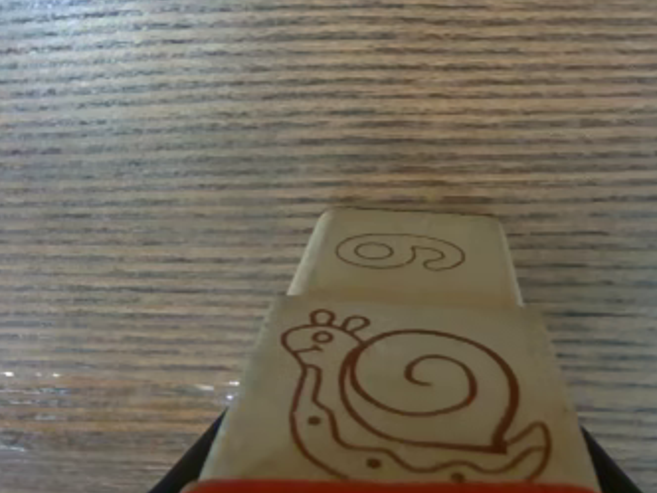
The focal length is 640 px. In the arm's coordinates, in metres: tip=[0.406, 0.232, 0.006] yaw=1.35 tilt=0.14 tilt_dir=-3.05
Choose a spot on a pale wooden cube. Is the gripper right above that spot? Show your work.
Pale wooden cube: at (392, 256)
Spot straight below the gripper: (402, 329)
Offset right in the image ≈ -0.001 m
Offset up in the image ≈ 0.022 m
Image right, in the arm's axes = (cos(yaw), sin(yaw)) = (cos(1.35), sin(1.35)) = (0.219, 0.976)
Image up, in the arm's axes = (-sin(yaw), cos(yaw)) = (-0.976, 0.219)
Move = offset right · image right + offset up · image up = -0.001 · (0.219, 0.976) + 0.022 · (-0.976, 0.219) = (-0.022, 0.004) m
Goal = tip + move = (0.406, 0.232) + (-0.022, 0.004) = (0.384, 0.236) m
Distance to move = √((-0.022)² + 0.004²) = 0.022 m
Lined up (within 0.02 m)? 0.022 ≥ 0.02, so no
